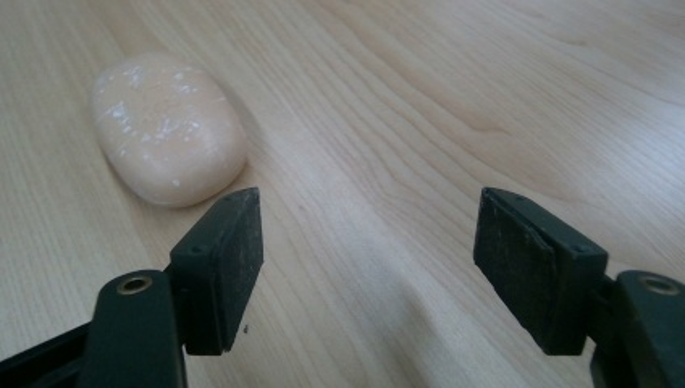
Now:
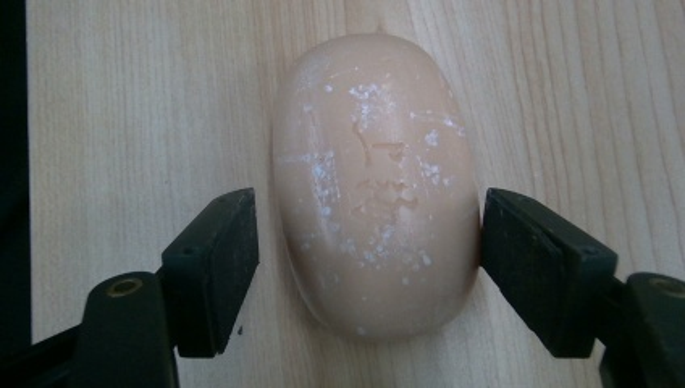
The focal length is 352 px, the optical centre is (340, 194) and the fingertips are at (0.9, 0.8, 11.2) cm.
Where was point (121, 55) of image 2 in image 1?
out of view
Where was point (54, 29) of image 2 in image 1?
out of view
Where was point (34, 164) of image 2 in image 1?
out of view
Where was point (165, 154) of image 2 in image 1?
[22, 179]
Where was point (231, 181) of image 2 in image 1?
[79, 173]
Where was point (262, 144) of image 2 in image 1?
[96, 146]
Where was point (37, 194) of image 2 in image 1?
out of view
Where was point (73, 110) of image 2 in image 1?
out of view
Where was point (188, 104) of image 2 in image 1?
[34, 146]
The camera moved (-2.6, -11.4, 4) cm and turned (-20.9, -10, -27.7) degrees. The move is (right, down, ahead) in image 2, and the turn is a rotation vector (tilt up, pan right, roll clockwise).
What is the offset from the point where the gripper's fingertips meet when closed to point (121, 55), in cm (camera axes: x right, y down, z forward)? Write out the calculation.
In image 1: out of view, so can't triangulate
Estimated depth ≈ 12.5 cm
Right of the camera = (x − centre x) × depth ÷ focal length = (121 − 340) × 12.5 ÷ 352 = -7.8 cm
Down from the camera = (y − centre y) × depth ÷ focal length = (55 − 194) × 12.5 ÷ 352 = -4.9 cm
From the fingertips = (right, down, depth) − fingertips = (-7.8, -4.9, 12.5) − (0.9, 0.8, 11.2) = (-8.7, -5.7, 1.3) cm
Between the fingers? no
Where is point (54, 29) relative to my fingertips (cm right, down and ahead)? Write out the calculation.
In image 1: out of view, so can't triangulate
Estimated depth ≈ 12.6 cm
Right of the camera ≈ -10.4 cm
Down from the camera ≈ -6.0 cm
From the fingertips = (right, down, depth) − fingertips = (-10.4, -6.0, 12.6) − (0.9, 0.8, 11.2) = (-11.3, -6.8, 1.4) cm
Between the fingers? no
